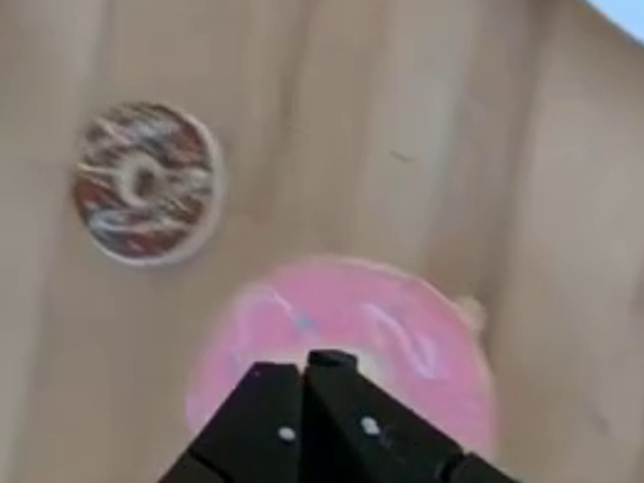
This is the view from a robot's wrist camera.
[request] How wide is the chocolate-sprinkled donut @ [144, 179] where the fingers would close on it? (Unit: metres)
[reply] 0.046 metres.
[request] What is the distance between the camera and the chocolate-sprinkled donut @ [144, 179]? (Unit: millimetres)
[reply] 240 millimetres.
